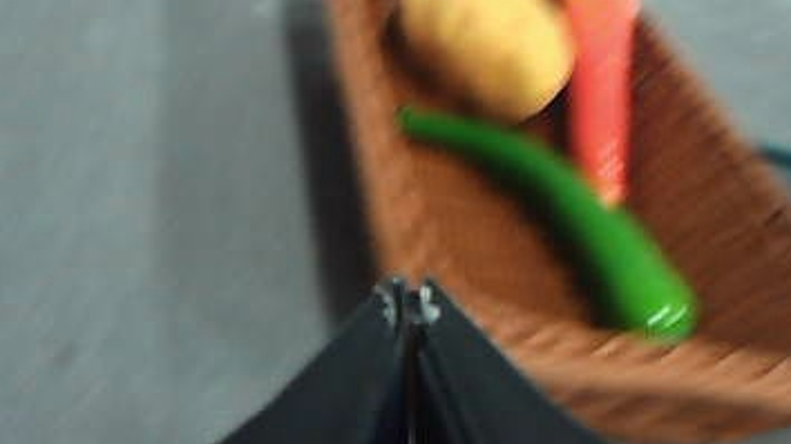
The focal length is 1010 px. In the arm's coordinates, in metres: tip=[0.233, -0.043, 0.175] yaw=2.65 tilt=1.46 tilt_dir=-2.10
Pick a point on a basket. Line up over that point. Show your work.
Basket: at (751, 244)
Spot straight below the gripper: below the picture
Offset right in the picture ≈ 0.185 m
Offset up in the picture ≈ 0.250 m
Picture right, in the arm's axes = (cos(yaw), sin(yaw)) = (cos(2.65), sin(2.65)) = (-0.882, 0.472)
Picture up, in the arm's axes = (-sin(yaw), cos(yaw)) = (-0.472, -0.882)
Move = offset right · picture right + offset up · picture up = 0.185 · (-0.882, 0.472) + 0.250 · (-0.472, -0.882) = (-0.281, -0.133) m
Goal = tip + move = (0.233, -0.043) + (-0.281, -0.133) = (-0.048, -0.176) m
Distance to move = √((-0.281)² + (-0.133)²) = 0.311 m
Lined up already (within 0.02 m)? 0.311 ≥ 0.02, so no
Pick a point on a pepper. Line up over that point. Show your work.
Pepper: at (555, 199)
Spot straight below the gripper: below the picture
Offset right in the picture ≈ 0.104 m
Offset up in the picture ≈ 0.260 m
Picture right, in the arm's axes = (cos(yaw), sin(yaw)) = (cos(2.65), sin(2.65)) = (-0.882, 0.472)
Picture up, in the arm's axes = (-sin(yaw), cos(yaw)) = (-0.472, -0.882)
Move = offset right · picture right + offset up · picture up = 0.104 · (-0.882, 0.472) + 0.260 · (-0.472, -0.882) = (-0.214, -0.180) m
Goal = tip + move = (0.233, -0.043) + (-0.214, -0.180) = (0.019, -0.223) m
Distance to move = √((-0.214)² + (-0.180)²) = 0.280 m
Lined up already (within 0.02 m)? 0.280 ≥ 0.02, so no
